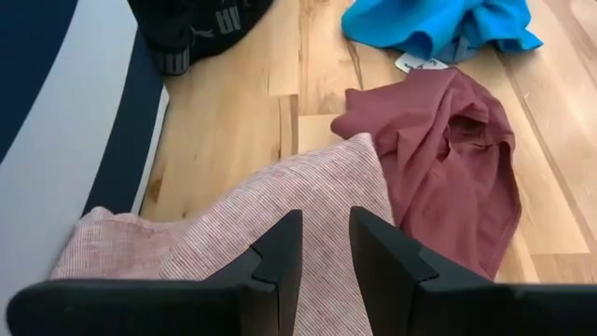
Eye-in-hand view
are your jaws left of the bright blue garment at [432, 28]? yes
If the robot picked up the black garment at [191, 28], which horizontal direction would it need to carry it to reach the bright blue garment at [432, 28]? right
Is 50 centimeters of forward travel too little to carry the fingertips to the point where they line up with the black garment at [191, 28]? no
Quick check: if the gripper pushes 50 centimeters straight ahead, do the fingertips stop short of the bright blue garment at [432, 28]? no
